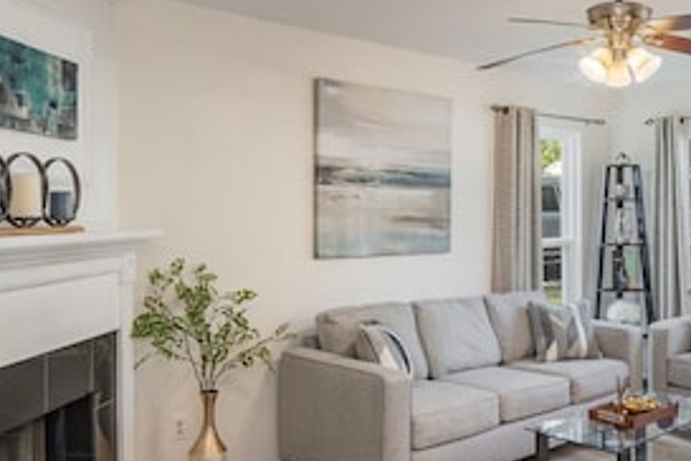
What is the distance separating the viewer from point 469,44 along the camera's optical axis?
441cm

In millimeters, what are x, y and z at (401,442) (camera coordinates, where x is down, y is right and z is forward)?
(957, 269, 3356)

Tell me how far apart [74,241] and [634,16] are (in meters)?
2.31

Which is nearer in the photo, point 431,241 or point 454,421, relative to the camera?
point 454,421

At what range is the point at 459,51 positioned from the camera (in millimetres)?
4610

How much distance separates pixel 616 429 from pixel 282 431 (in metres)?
1.79

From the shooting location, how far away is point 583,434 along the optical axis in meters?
3.15

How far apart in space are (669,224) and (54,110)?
13.6 ft

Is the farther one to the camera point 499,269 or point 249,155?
point 499,269

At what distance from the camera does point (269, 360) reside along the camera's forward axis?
4080 mm

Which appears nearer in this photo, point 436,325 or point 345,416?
point 345,416

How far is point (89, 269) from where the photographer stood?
3.26 meters

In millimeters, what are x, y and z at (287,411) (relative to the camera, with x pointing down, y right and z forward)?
(953, -272, 4030)

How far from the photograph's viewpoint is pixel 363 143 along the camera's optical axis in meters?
4.50

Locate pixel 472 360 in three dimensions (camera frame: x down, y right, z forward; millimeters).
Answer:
(773, 763, 4313)

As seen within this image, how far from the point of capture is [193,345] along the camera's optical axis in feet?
12.8

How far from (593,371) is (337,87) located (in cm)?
224

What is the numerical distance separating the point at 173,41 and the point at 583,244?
3.44 metres

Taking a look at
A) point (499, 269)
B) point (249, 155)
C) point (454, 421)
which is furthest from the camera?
point (499, 269)

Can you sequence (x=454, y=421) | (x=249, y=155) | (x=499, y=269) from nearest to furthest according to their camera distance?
1. (x=454, y=421)
2. (x=249, y=155)
3. (x=499, y=269)

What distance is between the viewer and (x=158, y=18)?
3846mm

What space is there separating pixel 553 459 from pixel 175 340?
210cm

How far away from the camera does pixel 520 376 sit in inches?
160
